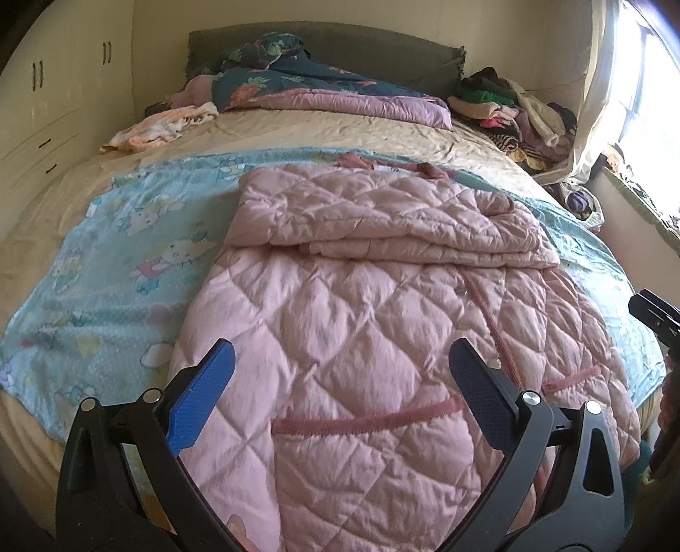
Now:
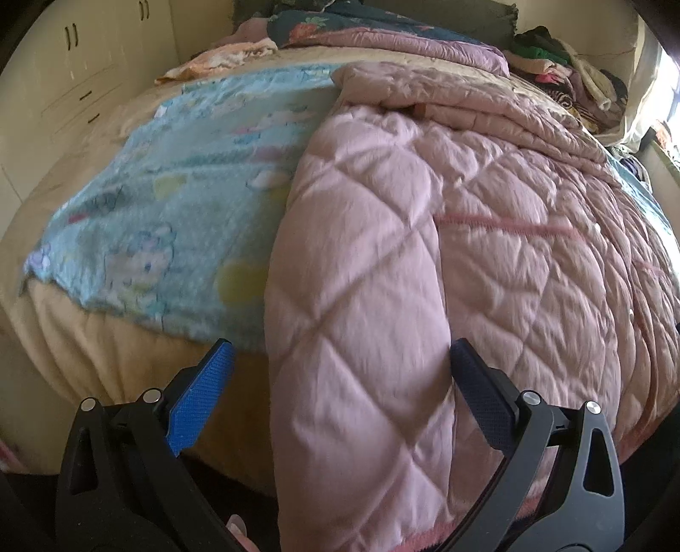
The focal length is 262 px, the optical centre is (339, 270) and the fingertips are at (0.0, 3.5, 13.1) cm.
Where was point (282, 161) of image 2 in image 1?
[170, 326]
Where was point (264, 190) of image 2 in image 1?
[153, 370]
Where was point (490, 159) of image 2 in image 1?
[367, 316]
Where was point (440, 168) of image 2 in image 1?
[295, 354]
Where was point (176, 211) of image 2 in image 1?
[96, 374]
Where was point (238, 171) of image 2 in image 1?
[135, 341]
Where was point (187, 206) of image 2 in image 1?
[103, 372]
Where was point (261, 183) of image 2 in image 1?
[151, 361]
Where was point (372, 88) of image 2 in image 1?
[252, 232]
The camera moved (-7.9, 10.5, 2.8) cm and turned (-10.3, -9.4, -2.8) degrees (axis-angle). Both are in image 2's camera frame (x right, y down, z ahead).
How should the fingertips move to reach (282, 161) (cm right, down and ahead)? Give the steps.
Match in image 1: (170, 326)
Lens distortion: too large to triangulate
Estimated depth ~ 20.9 cm
Right of the camera ~ -4.9 cm
Down from the camera ~ -9.4 cm
From the fingertips = (right, down, depth) - fingertips = (-4.9, -9.4, 20.9) - (0.0, 3.5, 13.1) = (-4.9, -12.9, 7.8) cm
Is that point where the fingertips would close? no
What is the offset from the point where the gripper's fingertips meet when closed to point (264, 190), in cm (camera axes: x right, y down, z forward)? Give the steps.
Match in image 1: (153, 370)
Lens distortion: too large to triangulate
Estimated depth ~ 18.4 cm
Right of the camera ~ -5.6 cm
Down from the camera ~ -5.9 cm
From the fingertips = (right, down, depth) - fingertips = (-5.6, -5.9, 18.4) - (0.0, 3.5, 13.1) = (-5.6, -9.4, 5.3) cm
Is that point where the fingertips would close? no
